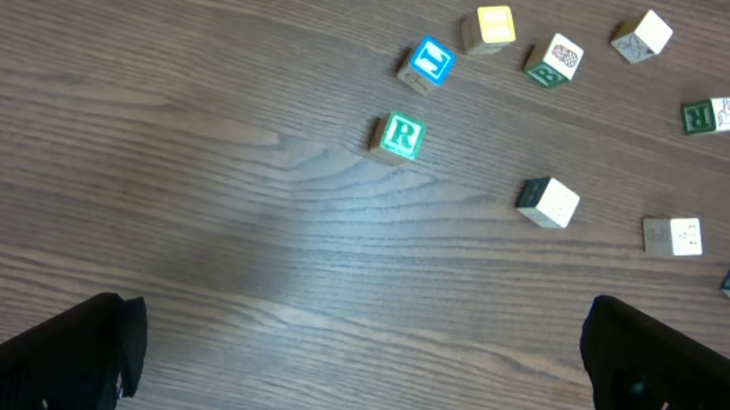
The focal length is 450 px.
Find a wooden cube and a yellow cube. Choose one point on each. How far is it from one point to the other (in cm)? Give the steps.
Wooden cube: pixel (645, 32), depth ≈ 39.5 cm
Yellow cube: pixel (489, 25), depth ≈ 36.0 cm
Difference across the image ≈ 15.1 cm
Depth difference = 39.5 - 36.0 = 3.5 cm
Straight-line distance = sqrt(difference across the image^2 + depth difference^2) = sqrt(15.1^2 + 3.5^2) = 15.5 cm
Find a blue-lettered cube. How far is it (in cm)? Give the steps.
Pixel: (431, 62)
Edges: (412, 88), (444, 46)
Apparent size = sqrt((444 - 412)^2 + (88 - 46)^2) = 53 px
Real size ≈ 4.0 cm
Depth = focal length * real size / apparent size = 450 * 4.0 / 53 = 34.0 cm
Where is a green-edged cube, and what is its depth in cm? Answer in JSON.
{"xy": [400, 131], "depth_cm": 33.4}
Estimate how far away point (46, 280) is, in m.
0.300
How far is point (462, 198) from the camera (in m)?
0.372
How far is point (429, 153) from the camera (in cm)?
37.0
